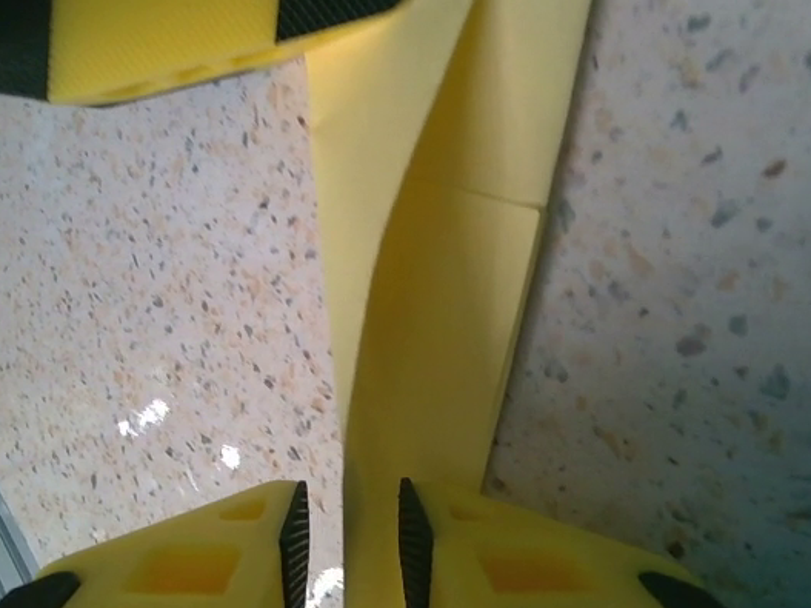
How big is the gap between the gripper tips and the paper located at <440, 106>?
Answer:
0.064 m
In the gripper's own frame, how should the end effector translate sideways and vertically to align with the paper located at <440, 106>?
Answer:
0.013 m right; 0.056 m up
